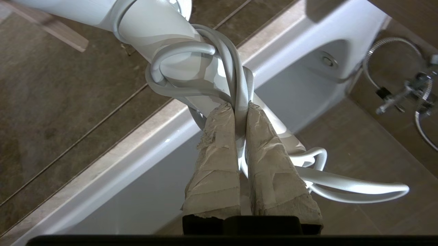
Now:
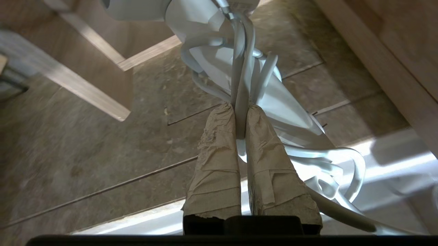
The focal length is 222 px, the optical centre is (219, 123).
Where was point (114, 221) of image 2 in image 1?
[109, 152]
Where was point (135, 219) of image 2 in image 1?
[128, 142]
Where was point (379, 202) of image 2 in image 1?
[329, 101]
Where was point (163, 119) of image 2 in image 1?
[122, 52]
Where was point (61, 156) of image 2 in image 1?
[26, 128]
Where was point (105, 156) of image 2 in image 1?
[76, 107]
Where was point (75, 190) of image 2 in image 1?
[57, 148]
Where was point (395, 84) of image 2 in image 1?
out of view
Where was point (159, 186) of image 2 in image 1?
[141, 105]
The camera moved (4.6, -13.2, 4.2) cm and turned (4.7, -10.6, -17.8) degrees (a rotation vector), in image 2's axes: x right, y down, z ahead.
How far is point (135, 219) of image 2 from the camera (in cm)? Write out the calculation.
Match in image 1: (128, 142)
Lens distortion: small
With the camera's turn undone = (128, 142) rotated by (-4.7, 10.6, 17.8) degrees = (168, 137)
Parallax in y = 137 - 219 = -82 px
Pixels from centre = 137 - 123 = 14 px
Depth = (focal length × move down - pixels from centre × move ahead) / parallax = (222 × (-13.2) - 14 × 4.2) / (-82) = (-2930.4 - 58.8) / (-82) = -2989.2 / (-82) = 36.5 cm
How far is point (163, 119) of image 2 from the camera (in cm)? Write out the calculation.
Match in image 1: (122, 52)
Lens distortion: small
With the camera's turn undone = (122, 52) rotated by (-4.7, 10.6, 17.8) degrees = (190, 56)
Parallax in y = 56 - 119 = -63 px
Pixels from centre = 56 - 123 = -67 px
Depth = (focal length × move down - pixels from centre × move ahead) / parallax = (222 × (-13.2) - (-67) × 4.2) / (-63) = (-2930.4 - (-281.4)) / (-63) = -2649 / (-63) = 42.0 cm
